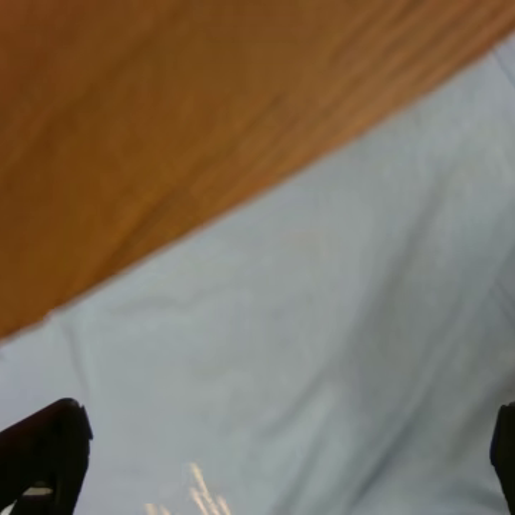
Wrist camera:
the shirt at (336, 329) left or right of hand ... right
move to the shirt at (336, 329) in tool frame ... right: 1.0 inches, down: 2.8 inches, forward: 5.6 inches
